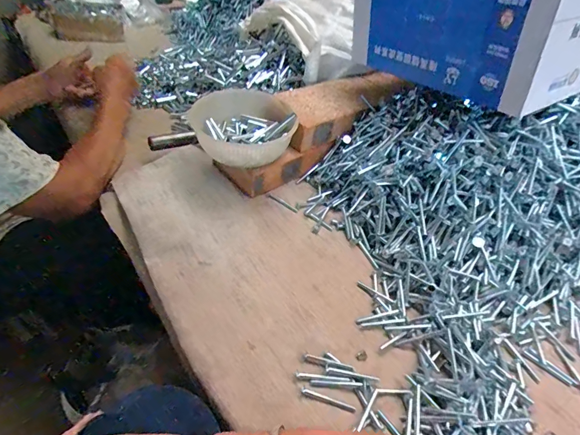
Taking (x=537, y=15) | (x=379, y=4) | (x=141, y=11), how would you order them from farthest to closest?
(x=141, y=11) > (x=379, y=4) > (x=537, y=15)

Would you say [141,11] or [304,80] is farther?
[141,11]

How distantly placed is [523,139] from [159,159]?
1.824ft

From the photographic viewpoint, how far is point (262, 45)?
2.631 feet

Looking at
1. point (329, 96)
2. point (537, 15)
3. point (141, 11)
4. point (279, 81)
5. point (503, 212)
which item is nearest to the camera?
point (537, 15)

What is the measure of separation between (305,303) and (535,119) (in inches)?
15.78

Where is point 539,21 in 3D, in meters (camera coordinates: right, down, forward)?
(0.276, -0.216, 0.413)

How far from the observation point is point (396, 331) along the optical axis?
1.435 ft

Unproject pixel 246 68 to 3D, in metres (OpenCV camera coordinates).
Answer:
(-0.089, -0.305, 0.774)

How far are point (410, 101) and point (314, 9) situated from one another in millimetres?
306

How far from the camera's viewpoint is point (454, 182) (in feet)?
1.663

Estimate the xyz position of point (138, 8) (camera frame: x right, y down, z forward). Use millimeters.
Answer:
(-455, -627, 1142)

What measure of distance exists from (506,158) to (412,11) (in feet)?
0.825

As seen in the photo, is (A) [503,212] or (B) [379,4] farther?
(B) [379,4]

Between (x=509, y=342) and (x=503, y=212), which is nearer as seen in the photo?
(x=509, y=342)

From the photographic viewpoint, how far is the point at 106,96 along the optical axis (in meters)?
0.771

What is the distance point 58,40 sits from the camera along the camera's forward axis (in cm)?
107.1

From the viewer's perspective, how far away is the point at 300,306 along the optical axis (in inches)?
18.14

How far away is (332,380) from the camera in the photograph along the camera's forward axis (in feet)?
1.274

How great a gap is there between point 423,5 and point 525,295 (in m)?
0.416

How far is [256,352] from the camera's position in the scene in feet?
1.371

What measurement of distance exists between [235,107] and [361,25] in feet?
0.829

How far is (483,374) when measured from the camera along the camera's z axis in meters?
0.378
